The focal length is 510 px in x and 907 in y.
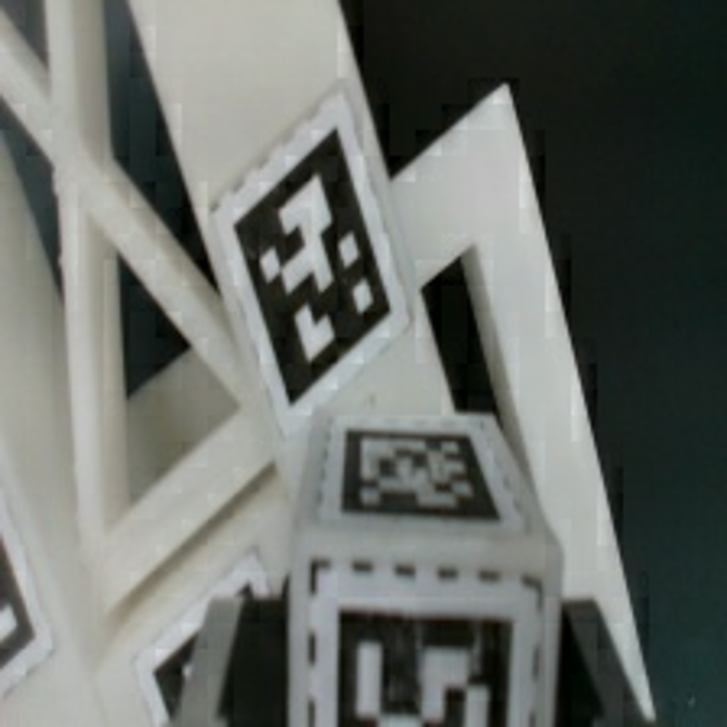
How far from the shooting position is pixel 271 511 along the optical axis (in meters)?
0.10

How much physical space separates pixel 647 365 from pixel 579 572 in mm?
57

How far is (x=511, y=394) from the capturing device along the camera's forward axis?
0.539 feet

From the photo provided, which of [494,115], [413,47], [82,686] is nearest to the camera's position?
[82,686]

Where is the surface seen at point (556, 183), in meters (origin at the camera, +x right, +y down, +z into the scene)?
(0.067, -0.035, 0.182)

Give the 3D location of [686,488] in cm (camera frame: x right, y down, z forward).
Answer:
(12.2, 2.8, 19.8)

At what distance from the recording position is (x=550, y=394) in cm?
16.3

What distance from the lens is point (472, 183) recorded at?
155mm

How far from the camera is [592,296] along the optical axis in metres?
0.19

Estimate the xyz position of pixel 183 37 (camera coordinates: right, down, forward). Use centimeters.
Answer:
(-3.2, -3.1, 8.8)

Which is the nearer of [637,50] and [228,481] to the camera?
[228,481]

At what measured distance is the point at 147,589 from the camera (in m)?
0.10

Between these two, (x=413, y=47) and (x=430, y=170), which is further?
(x=413, y=47)

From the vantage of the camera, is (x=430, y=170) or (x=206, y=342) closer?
(x=206, y=342)

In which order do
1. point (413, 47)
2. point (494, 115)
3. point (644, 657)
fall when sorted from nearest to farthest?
point (494, 115) → point (413, 47) → point (644, 657)

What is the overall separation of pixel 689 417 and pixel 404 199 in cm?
12.4

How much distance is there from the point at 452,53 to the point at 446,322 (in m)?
0.05

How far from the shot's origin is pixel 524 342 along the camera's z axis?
0.528 ft

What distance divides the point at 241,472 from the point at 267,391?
13mm

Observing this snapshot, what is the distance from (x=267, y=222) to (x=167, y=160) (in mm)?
106

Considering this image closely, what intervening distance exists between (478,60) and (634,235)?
67 millimetres

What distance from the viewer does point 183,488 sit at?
0.10m

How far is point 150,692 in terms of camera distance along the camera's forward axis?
92mm
